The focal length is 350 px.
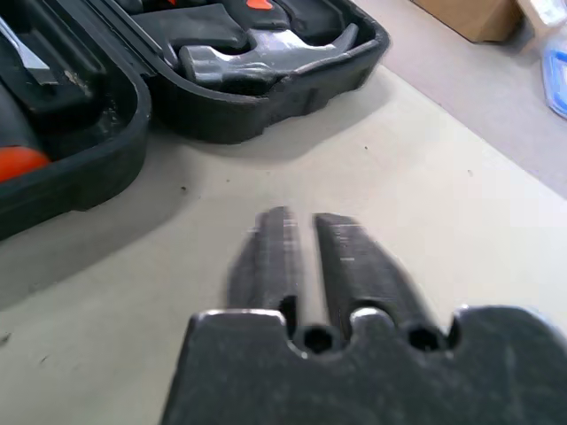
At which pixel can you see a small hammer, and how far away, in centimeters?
[267,49], 16.3 centimeters

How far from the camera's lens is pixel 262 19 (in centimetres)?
17.5

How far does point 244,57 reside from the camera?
15.2cm

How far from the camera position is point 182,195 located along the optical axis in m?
0.13

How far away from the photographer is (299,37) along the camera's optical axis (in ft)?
0.61

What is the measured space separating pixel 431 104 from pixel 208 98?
159 millimetres

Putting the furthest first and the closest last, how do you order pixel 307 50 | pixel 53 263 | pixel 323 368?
pixel 307 50
pixel 53 263
pixel 323 368

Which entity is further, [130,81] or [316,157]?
[316,157]

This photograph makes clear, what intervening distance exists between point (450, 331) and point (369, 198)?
0.10m

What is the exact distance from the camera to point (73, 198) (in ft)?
0.35

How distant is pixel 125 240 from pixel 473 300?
5.27 inches

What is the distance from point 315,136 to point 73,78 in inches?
4.16

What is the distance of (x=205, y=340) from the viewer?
56mm

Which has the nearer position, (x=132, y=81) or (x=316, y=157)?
(x=132, y=81)

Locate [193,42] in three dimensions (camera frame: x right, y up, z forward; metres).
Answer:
(-0.038, 0.074, 0.152)

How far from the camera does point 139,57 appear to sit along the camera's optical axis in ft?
0.42

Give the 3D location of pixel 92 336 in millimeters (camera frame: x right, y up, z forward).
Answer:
(-52, -35, 96)

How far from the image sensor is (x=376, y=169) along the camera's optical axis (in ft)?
0.57
